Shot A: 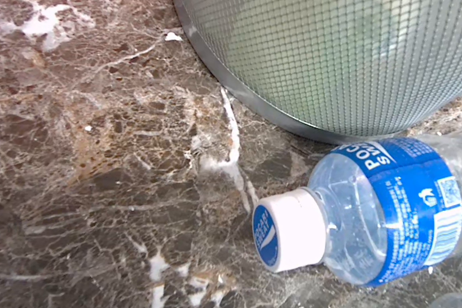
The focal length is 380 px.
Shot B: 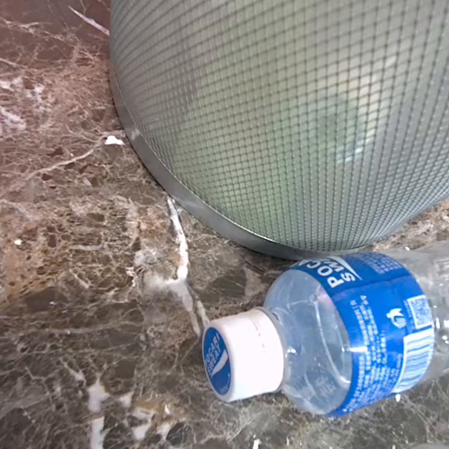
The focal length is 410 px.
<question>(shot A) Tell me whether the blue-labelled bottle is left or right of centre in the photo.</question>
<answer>Right.</answer>
